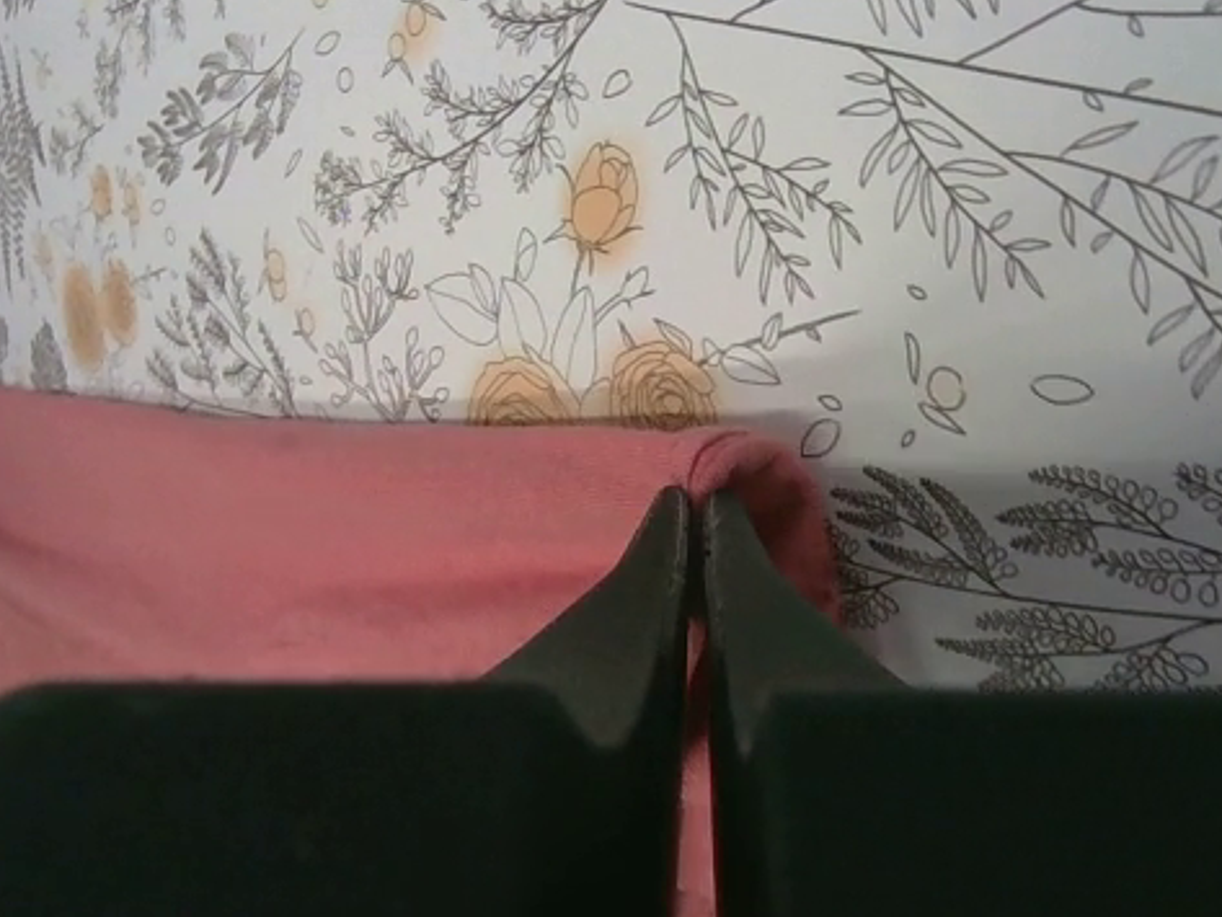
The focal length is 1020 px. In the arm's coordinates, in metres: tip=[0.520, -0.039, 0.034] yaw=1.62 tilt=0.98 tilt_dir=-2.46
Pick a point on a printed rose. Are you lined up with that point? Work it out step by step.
Printed rose: pixel (660, 388)
Where the gripper would land if it went straight down: (757, 489)
Error right in the picture ≈ -0.025 m
Error up in the picture ≈ 0.013 m
Picture right, in the arm's axes = (cos(yaw), sin(yaw)) = (cos(1.62), sin(1.62)) = (-0.049, 0.999)
Picture up, in the arm's axes = (-sin(yaw), cos(yaw)) = (-0.999, -0.049)
Move = error right × picture right + error up × picture up = -0.025 × (-0.049, 0.999) + 0.013 × (-0.999, -0.049) = (-0.012, -0.026) m
New position = tip + move = (0.520, -0.039) + (-0.012, -0.026) = (0.508, -0.065) m
Length of the move = √((-0.012)² + (-0.026)²) = 0.029 m
Lined up (within 0.02 m)? 0.029 ≥ 0.02, so no
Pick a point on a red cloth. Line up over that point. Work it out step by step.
Red cloth: pixel (96, 538)
Where the gripper would land if it went straight down: (757, 489)
Error right in the picture ≈ -0.331 m
Error up in the picture ≈ -0.077 m
Picture right, in the arm's axes = (cos(yaw), sin(yaw)) = (cos(1.62), sin(1.62)) = (-0.049, 0.999)
Picture up, in the arm's axes = (-sin(yaw), cos(yaw)) = (-0.999, -0.049)
Move = error right × picture right + error up × picture up = -0.331 × (-0.049, 0.999) + (-0.077) × (-0.999, -0.049) = (0.093, -0.327) m
New position = tip + move = (0.520, -0.039) + (0.093, -0.327) = (0.613, -0.366) m
Length of the move = √(0.093² + (-0.327)²) = 0.340 m
Already lined up (within 0.02 m)? 0.340 ≥ 0.02, so no
